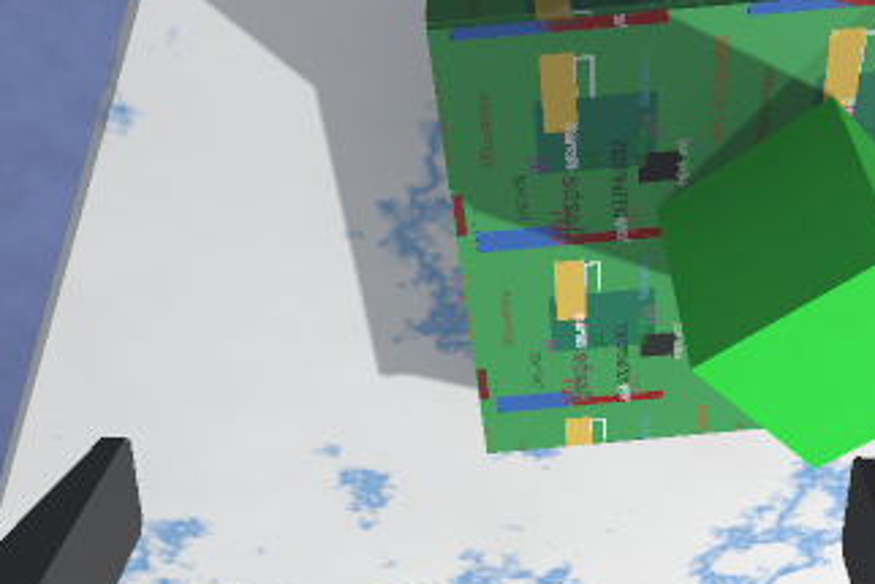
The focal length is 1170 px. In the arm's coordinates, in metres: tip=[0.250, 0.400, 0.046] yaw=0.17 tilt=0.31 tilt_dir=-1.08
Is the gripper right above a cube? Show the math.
Cube: pixel (824, 289)
Where the gripper would land: (476, 171)
Error right in the picture ≈ 0.054 m
Error up in the picture ≈ 0.006 m (measured parallel to the ground, though from here the point appears below the landing spot)
Picture right, in the arm's axes = (cos(yaw), sin(yaw)) = (cos(0.17), sin(0.17)) = (0.986, 0.169)
Picture up, in the arm's axes = (-sin(yaw), cos(yaw)) = (-0.169, 0.986)
Move = error right × picture right + error up × picture up = 0.054 × (0.986, 0.169) + 0.006 × (-0.169, 0.986) = (0.052, 0.015) m
Goal = tip + move = (0.250, 0.400) + (0.052, 0.015) = (0.302, 0.415) m
Length of the move = √(0.052² + 0.015²) = 0.054 m
Lined up (within 0.02 m)? 0.054 ≥ 0.02, so no
